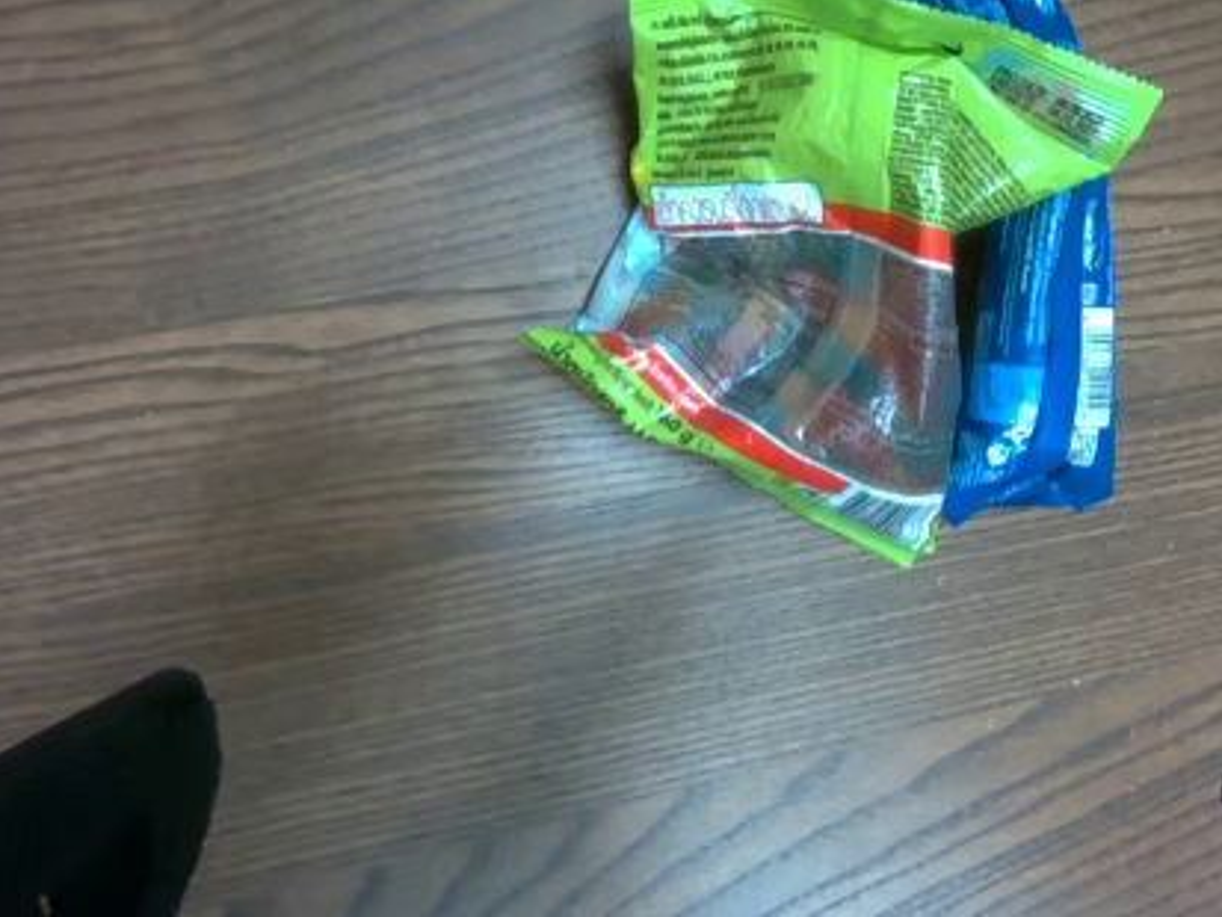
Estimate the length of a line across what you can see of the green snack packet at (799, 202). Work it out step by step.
Physical size ≈ 12.8 cm
Edges: (676, 446), (902, 0)
Apparent size = sqrt((902 - 676)^2 + (446 - 0)^2) = 500 px
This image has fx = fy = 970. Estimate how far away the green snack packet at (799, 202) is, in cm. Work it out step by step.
Depth = focal length * physical size / apparent size = 970 * 12.8 / 500 = 24.8 cm
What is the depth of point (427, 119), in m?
0.285
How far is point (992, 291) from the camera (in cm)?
28.5
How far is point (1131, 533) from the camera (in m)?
0.321
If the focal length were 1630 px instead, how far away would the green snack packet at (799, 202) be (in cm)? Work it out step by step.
Depth = focal length * physical size / apparent size = 1630 * 12.8 / 500 = 41.7 cm
